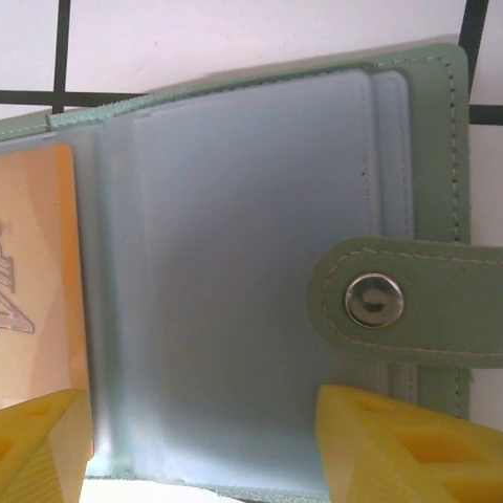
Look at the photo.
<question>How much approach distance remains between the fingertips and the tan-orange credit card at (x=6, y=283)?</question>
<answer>Close to 34 mm.</answer>
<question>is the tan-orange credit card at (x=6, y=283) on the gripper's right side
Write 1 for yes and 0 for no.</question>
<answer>0</answer>
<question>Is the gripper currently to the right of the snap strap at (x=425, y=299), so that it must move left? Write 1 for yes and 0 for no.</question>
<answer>0</answer>
